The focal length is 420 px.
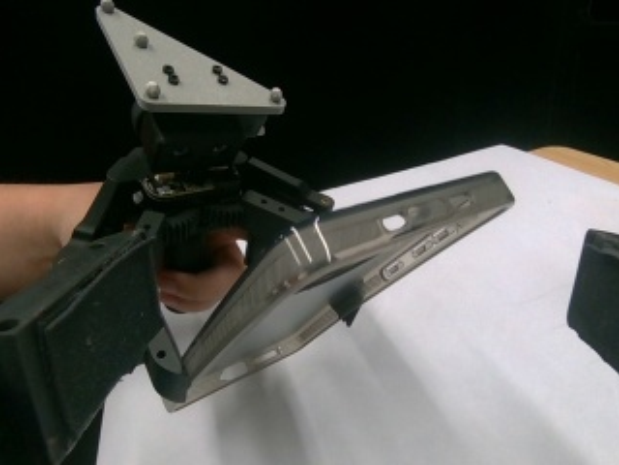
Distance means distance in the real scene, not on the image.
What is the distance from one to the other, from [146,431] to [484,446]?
18.2 centimetres

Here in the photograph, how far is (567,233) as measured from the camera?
0.355 metres

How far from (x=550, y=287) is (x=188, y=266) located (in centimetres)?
25.1

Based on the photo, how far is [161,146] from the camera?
0.178 metres

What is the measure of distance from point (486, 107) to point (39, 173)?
48.31 inches

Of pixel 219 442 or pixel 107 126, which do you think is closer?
pixel 219 442

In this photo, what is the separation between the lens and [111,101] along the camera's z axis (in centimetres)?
87.0

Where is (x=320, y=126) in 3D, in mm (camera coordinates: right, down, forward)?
(30, -278, 1111)

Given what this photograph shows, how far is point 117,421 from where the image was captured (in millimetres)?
248

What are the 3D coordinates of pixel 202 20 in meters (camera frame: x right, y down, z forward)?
(-0.228, -0.453, 0.904)

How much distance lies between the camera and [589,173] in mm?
494

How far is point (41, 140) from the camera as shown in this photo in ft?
2.789

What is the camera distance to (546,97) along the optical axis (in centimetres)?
135.3

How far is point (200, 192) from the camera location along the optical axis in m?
0.205

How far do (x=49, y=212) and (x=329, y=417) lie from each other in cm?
21.1

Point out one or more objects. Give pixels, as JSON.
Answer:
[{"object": "case", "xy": [345, 262]}]

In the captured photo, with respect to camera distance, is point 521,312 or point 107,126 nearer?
point 521,312
